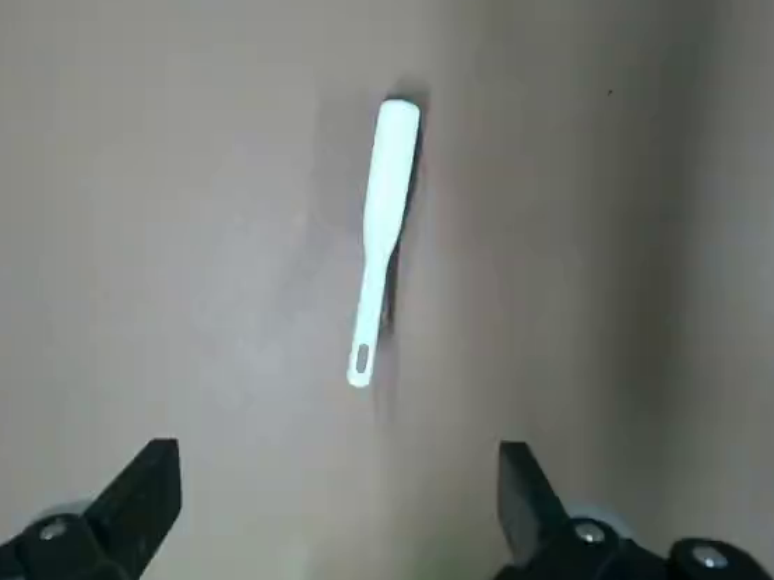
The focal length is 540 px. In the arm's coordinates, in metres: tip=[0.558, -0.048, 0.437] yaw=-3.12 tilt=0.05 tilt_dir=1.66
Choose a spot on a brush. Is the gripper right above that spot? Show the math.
Brush: pixel (382, 235)
Going straight down, the gripper lands at: (368, 257)
Error right in the picture ~ 0.013 m
Error up in the picture ~ 0.021 m
Picture right, in the arm's axes = (cos(yaw), sin(yaw)) = (cos(-3.12), sin(-3.12)) = (-1.000, -0.022)
Picture up, in the arm's axes = (-sin(yaw), cos(yaw)) = (0.022, -1.000)
Move = error right * picture right + error up * picture up = 0.013 * (-1.000, -0.022) + 0.021 * (0.022, -1.000) = (-0.013, -0.021) m
New position = tip + move = (0.558, -0.048) + (-0.013, -0.021) = (0.545, -0.069) m
Distance to move = sqrt((-0.013)**2 + (-0.021)**2) = 0.025 m
Lined up (within 0.02 m)? 0.025 >= 0.02, so no
